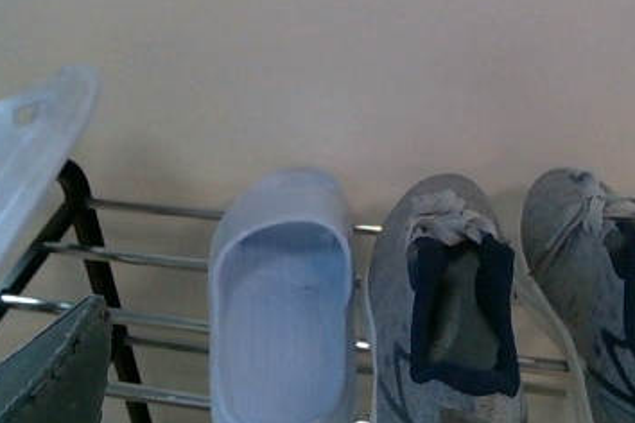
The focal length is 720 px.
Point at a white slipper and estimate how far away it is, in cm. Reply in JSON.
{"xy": [282, 362], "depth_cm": 38.8}
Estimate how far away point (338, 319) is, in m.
0.414
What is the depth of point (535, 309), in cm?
39.4
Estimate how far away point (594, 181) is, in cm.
37.4
